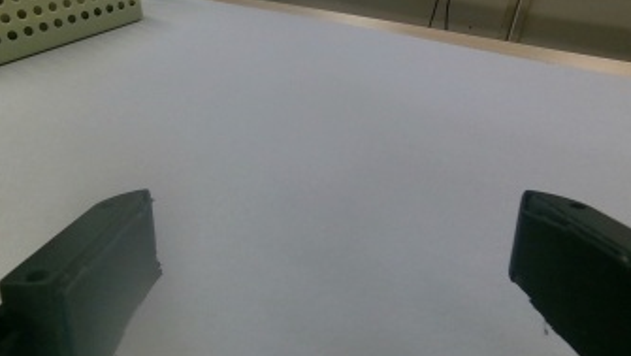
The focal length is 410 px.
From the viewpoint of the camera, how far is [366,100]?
0.32m

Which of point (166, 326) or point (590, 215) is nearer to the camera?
point (590, 215)

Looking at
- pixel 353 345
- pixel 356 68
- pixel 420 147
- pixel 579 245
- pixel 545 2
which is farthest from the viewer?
pixel 545 2

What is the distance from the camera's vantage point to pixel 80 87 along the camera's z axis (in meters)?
0.33

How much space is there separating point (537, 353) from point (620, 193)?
12.8 centimetres

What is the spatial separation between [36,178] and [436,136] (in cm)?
25.0

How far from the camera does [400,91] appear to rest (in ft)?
1.08

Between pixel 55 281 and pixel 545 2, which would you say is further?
pixel 545 2

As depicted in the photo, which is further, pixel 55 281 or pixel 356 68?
pixel 356 68

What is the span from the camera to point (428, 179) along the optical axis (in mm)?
240

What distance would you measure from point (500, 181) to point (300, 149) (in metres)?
0.12

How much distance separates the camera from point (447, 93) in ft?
1.07

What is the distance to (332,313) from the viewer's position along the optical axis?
16.8 centimetres

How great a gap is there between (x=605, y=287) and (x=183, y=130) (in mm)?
252

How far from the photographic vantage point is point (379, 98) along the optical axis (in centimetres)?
31.7

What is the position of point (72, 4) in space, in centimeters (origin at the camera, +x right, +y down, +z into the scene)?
(-24.3, -17.4, 39.7)

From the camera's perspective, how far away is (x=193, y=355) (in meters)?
0.15

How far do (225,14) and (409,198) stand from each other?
0.37 m

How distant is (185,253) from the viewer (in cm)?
19.2

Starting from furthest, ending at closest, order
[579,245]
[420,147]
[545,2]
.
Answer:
[545,2]
[420,147]
[579,245]

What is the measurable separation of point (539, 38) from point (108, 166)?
146.8 cm

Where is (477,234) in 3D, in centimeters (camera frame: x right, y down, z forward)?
(8.0, 2.8, 20.6)

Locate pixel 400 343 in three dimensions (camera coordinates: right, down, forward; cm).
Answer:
(3.2, 6.4, 15.8)
